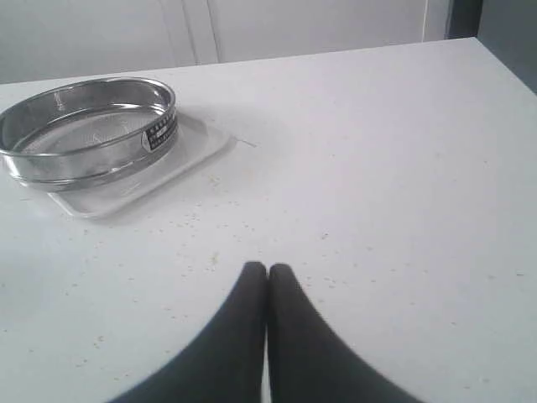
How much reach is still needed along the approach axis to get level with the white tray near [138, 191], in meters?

Around 0.301 m.

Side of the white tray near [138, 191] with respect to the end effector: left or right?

Left.

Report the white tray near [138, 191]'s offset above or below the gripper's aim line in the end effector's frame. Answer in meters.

Down: 0.084 m.

